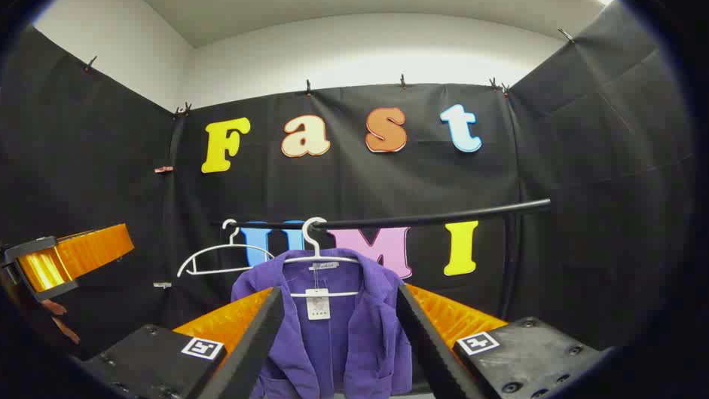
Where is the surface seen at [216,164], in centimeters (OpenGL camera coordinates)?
(-67.4, 18.5, -103.2)

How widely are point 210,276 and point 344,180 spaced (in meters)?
0.843

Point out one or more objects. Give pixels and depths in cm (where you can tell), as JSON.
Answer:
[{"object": "purple jacket", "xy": [341, 338], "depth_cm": 47.3}, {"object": "black rail", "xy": [424, 220], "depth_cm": 36.1}, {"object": "empty white hanger", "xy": [221, 255]}]

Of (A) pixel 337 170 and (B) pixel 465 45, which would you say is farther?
(B) pixel 465 45

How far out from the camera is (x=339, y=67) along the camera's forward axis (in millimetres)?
1544

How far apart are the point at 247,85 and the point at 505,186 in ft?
6.247

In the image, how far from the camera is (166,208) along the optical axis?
937 millimetres

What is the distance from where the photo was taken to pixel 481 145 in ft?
3.594

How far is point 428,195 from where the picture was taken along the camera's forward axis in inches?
40.84

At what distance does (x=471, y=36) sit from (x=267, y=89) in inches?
80.28

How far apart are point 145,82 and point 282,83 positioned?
49.93 inches

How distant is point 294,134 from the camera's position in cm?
107.8

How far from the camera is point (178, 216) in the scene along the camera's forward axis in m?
0.969

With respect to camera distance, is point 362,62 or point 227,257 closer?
point 227,257

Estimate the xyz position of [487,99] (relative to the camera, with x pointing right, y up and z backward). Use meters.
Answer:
(0.810, 0.639, -1.160)

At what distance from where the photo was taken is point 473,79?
1270 millimetres

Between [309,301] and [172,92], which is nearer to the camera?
[309,301]

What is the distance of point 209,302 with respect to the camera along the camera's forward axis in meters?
0.951
